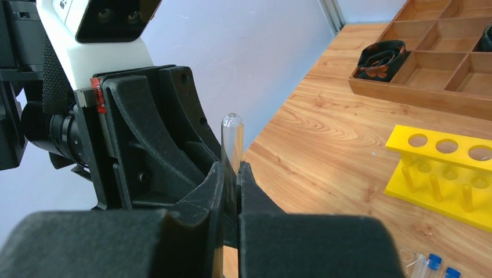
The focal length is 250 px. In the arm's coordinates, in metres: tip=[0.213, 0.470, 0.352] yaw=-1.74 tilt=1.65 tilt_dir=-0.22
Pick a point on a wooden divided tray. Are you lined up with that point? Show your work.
Wooden divided tray: at (445, 87)
Spot straight below the gripper: (233, 170)
Offset right in the image ≈ 0.216 m
Offset up in the image ≈ 0.252 m
Image right, in the arm's axes = (cos(yaw), sin(yaw)) = (cos(-1.74), sin(-1.74)) = (-0.168, -0.986)
Image up, in the arm's axes = (-sin(yaw), cos(yaw)) = (0.986, -0.168)
Move = offset right * image right + offset up * image up = 0.216 * (-0.168, -0.986) + 0.252 * (0.986, -0.168) = (0.212, -0.255) m
New position = tip + move = (0.213, 0.470) + (0.212, -0.255) = (0.425, 0.215) m
Length of the move = sqrt(0.212^2 + (-0.255)^2) = 0.332 m
Lined up (within 0.02 m)? 0.332 >= 0.02, so no
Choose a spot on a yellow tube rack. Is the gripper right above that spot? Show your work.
Yellow tube rack: at (441, 179)
Spot straight below the gripper: (233, 170)
Offset right in the image ≈ 0.143 m
Offset up in the image ≈ 0.124 m (measured parallel to the ground, though from here the point appears below the landing spot)
Image right, in the arm's axes = (cos(yaw), sin(yaw)) = (cos(-1.74), sin(-1.74)) = (-0.168, -0.986)
Image up, in the arm's axes = (-sin(yaw), cos(yaw)) = (0.986, -0.168)
Move = offset right * image right + offset up * image up = 0.143 * (-0.168, -0.986) + 0.124 * (0.986, -0.168) = (0.098, -0.162) m
New position = tip + move = (0.213, 0.470) + (0.098, -0.162) = (0.311, 0.308) m
Length of the move = sqrt(0.098^2 + (-0.162)^2) = 0.189 m
Lined up (within 0.02 m)? 0.189 >= 0.02, so no
